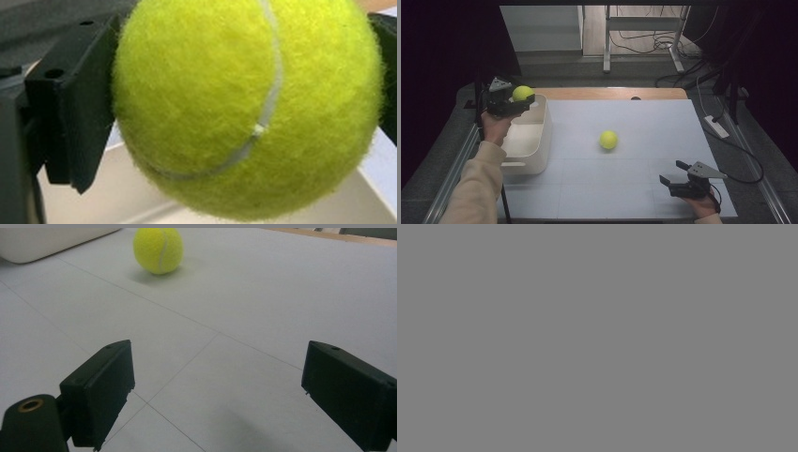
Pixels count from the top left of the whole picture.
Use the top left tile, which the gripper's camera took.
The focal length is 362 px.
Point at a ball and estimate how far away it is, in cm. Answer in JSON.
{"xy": [244, 82], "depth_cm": 7.7}
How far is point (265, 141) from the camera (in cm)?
7.8
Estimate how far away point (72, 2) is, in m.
1.523
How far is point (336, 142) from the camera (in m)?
0.082
